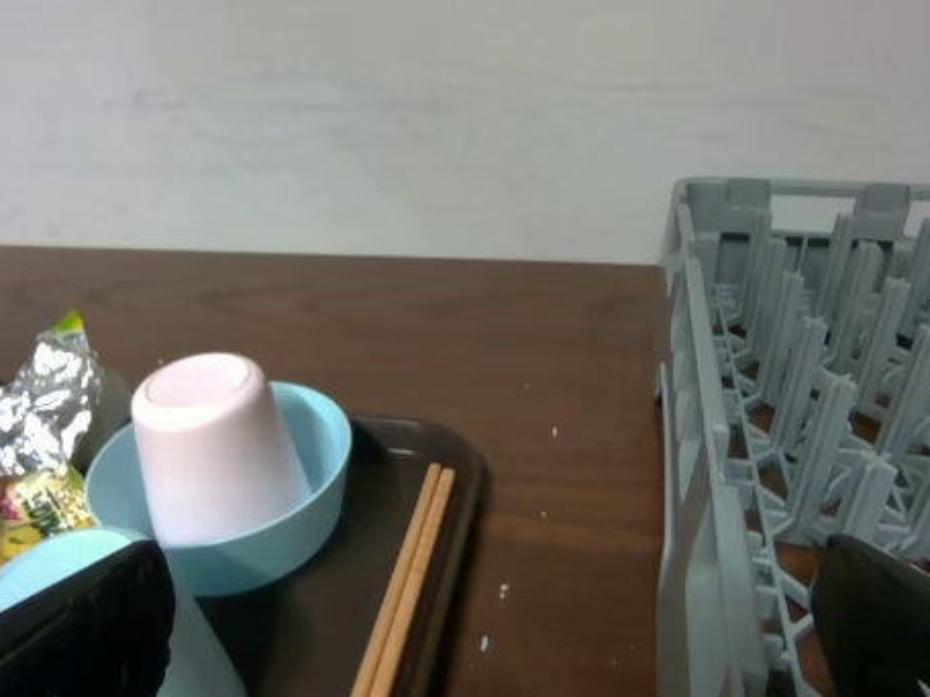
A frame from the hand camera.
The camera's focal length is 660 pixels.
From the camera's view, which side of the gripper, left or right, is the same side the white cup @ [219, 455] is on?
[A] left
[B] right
A
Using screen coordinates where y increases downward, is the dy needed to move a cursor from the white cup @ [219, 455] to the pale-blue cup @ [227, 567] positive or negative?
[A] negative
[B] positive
B
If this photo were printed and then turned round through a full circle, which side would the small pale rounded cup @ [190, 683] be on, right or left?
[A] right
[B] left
B
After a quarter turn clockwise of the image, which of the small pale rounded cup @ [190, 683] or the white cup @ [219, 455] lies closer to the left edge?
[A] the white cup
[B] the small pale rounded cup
B
